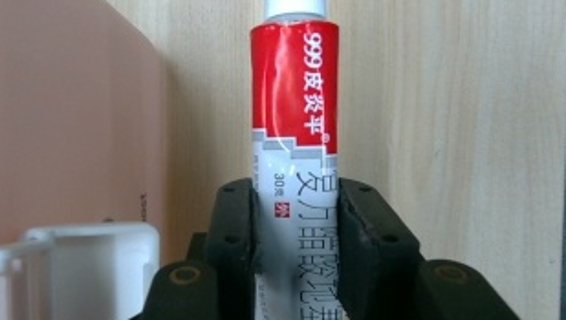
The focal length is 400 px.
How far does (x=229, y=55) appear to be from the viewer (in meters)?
0.20

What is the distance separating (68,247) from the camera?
0.09 metres

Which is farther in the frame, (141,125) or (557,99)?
(557,99)

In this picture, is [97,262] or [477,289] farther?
[97,262]

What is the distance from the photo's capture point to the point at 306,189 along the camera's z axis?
0.10 m

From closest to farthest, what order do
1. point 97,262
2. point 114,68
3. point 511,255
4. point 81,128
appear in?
1. point 97,262
2. point 81,128
3. point 114,68
4. point 511,255

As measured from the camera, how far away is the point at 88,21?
0.418 feet

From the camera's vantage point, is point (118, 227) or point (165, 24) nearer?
point (118, 227)

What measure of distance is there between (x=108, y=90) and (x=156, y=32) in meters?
0.07

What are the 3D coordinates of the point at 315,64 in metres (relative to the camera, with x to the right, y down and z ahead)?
(0.007, -0.022, 0.094)

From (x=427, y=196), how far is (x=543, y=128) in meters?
0.06

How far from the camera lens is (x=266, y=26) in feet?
0.31

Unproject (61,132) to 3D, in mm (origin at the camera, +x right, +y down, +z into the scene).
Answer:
(-61, -8, 107)

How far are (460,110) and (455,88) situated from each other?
0.035 feet

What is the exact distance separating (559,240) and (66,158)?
0.21 meters

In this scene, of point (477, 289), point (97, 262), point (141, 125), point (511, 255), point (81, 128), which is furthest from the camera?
point (511, 255)

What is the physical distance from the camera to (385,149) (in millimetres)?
195

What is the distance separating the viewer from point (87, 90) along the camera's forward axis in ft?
0.40

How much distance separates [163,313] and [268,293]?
0.04 meters

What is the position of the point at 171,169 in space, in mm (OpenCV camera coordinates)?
(-57, 5, 200)

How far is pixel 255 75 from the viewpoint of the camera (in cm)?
9.9

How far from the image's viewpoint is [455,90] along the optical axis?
0.19 m

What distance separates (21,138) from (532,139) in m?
0.20
